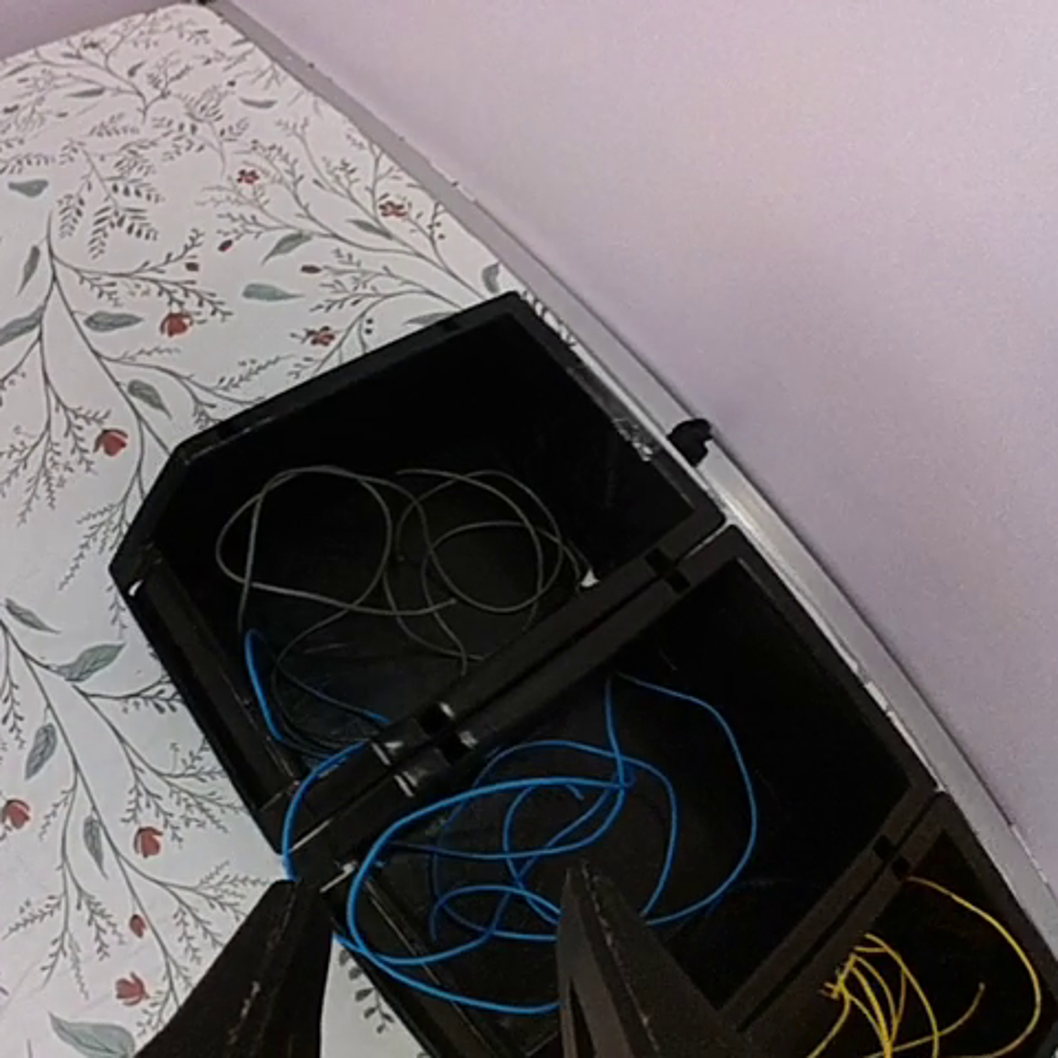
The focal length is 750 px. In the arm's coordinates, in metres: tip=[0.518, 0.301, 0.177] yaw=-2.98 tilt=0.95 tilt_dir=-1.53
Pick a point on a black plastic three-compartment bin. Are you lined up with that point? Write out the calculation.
Black plastic three-compartment bin: at (677, 605)
Where the gripper would land if it went straight down: (374, 904)
Error right in the image ≈ 0.093 m
Error up in the image ≈ 0.086 m
Image right, in the arm's axes = (cos(yaw), sin(yaw)) = (cos(-2.98), sin(-2.98)) = (-0.987, -0.161)
Image up, in the arm's axes = (-sin(yaw), cos(yaw)) = (0.161, -0.987)
Move = error right × image right + error up × image up = 0.093 × (-0.987, -0.161) + 0.086 × (0.161, -0.987) = (-0.078, -0.100) m
Goal = tip + move = (0.518, 0.301) + (-0.078, -0.100) = (0.440, 0.201) m
Length of the move = √((-0.078)² + (-0.100)²) = 0.127 m
Lined up (within 0.02 m)? 0.127 ≥ 0.02, so no
